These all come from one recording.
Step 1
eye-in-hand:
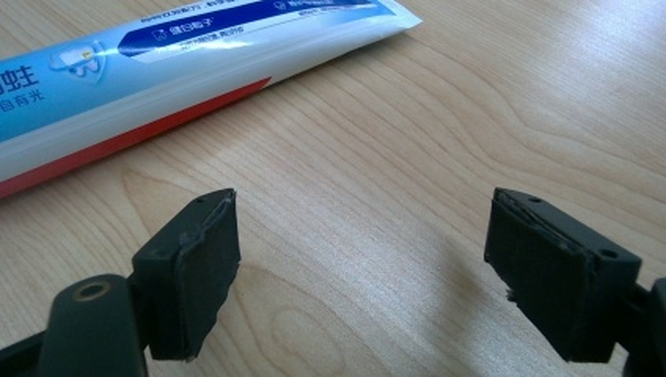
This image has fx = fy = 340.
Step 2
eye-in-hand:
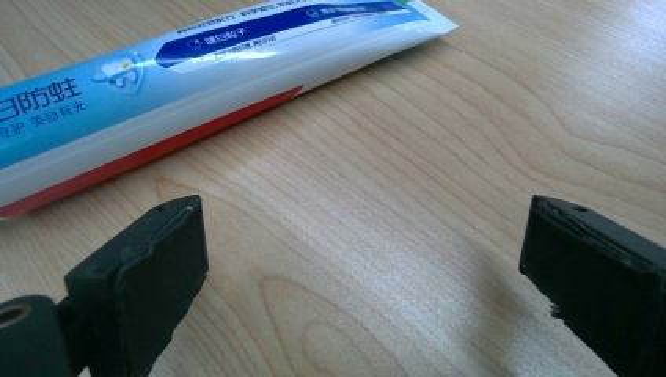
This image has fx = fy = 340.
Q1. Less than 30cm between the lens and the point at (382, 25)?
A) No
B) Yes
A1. B

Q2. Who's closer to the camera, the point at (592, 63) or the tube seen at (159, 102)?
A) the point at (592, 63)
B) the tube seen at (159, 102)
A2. B

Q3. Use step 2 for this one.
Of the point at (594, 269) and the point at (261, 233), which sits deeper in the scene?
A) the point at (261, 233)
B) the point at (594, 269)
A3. A

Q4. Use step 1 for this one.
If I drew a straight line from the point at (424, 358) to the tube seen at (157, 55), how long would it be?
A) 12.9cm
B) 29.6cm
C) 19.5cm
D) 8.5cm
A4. A

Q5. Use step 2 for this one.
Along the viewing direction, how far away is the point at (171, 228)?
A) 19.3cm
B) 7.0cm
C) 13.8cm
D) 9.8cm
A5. B

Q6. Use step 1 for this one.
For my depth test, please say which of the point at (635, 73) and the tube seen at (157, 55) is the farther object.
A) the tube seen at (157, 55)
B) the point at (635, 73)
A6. B

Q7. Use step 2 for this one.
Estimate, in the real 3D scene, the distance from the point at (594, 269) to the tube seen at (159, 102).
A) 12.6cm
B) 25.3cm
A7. A

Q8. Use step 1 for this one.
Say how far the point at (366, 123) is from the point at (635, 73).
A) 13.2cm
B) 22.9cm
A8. A

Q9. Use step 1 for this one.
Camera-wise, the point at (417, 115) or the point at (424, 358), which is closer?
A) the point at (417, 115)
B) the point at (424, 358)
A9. B

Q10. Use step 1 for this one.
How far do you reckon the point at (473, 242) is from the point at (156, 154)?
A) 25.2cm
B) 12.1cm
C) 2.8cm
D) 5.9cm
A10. B

